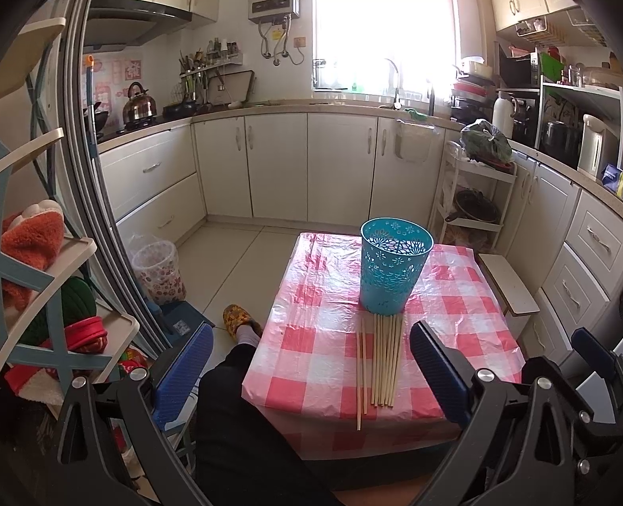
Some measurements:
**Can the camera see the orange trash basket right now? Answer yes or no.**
no

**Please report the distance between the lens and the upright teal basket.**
1.3 feet

